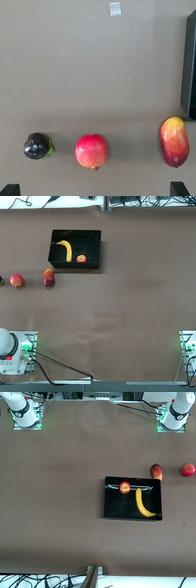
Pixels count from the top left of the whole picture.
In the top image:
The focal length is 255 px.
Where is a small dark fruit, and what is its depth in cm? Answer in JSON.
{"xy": [38, 146], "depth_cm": 59.0}
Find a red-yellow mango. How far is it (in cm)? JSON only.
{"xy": [174, 142], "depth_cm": 58.6}
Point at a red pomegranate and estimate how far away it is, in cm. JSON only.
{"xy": [92, 151], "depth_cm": 57.4}
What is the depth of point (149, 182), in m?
0.657
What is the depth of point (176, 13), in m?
0.595
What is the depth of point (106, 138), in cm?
63.8
